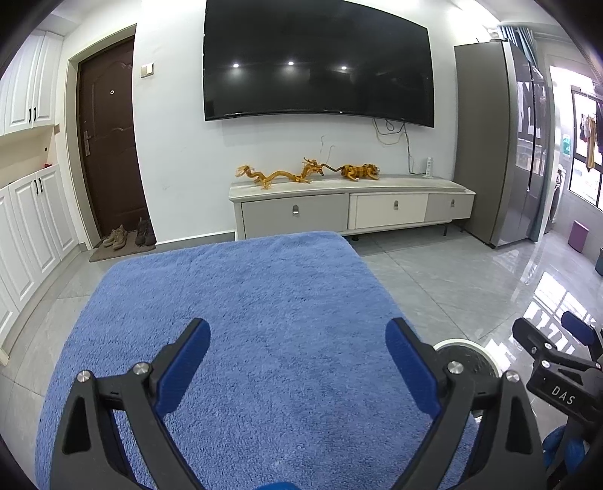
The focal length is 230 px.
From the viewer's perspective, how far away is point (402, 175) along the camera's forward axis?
1.577m

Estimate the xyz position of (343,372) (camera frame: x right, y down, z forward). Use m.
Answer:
(0.054, 0.142, 0.253)

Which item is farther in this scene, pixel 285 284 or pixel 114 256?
pixel 114 256

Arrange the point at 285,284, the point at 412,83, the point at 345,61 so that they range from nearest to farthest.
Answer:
the point at 285,284 → the point at 345,61 → the point at 412,83

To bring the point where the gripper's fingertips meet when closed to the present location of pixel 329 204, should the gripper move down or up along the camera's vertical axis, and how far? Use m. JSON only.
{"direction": "up", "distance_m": 0.316}

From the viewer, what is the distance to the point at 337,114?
123.0 cm

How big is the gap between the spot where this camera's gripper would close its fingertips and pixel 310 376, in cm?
16.4

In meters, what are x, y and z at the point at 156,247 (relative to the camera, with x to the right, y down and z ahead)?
(-1.014, -0.056, 1.445)

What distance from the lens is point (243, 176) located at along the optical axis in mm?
1352

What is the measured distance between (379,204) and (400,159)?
52.1 centimetres

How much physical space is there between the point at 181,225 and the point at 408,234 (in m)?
1.656

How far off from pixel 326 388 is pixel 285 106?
133.0 cm

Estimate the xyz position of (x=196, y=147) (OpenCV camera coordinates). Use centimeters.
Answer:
(-61.3, -64.1, 118.8)

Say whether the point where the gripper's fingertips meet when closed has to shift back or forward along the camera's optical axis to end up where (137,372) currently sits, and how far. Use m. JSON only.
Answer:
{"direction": "back", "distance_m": 0.068}

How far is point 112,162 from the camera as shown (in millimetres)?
1411

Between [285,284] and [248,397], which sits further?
[285,284]

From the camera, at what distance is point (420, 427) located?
173 millimetres

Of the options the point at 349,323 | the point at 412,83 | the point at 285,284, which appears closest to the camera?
the point at 349,323

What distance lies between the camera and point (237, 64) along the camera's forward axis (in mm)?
898

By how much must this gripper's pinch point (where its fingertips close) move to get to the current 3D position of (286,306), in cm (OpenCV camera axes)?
(-1.8, 4.6, 22.6)

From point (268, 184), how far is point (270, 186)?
1.8cm

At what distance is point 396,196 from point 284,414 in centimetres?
142.4

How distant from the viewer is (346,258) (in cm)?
47.2

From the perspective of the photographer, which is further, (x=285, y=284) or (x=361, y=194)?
(x=361, y=194)

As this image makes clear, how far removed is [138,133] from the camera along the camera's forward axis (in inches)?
40.64

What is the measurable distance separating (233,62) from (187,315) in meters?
1.265

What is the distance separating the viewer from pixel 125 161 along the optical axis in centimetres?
144.7
